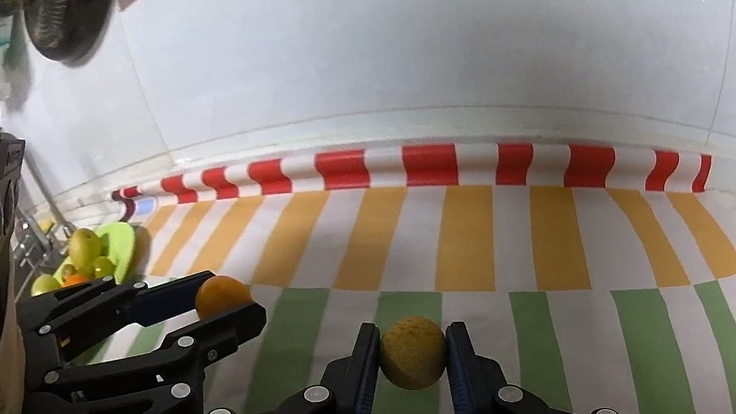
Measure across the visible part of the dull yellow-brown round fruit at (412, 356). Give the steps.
Real size ≈ 2.6 cm
Edges: (412, 316), (412, 390)
Size in pixels = 390 − 316 = 74 px
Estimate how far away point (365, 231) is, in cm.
24.1
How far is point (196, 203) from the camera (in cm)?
31.2
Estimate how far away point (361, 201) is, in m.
0.268
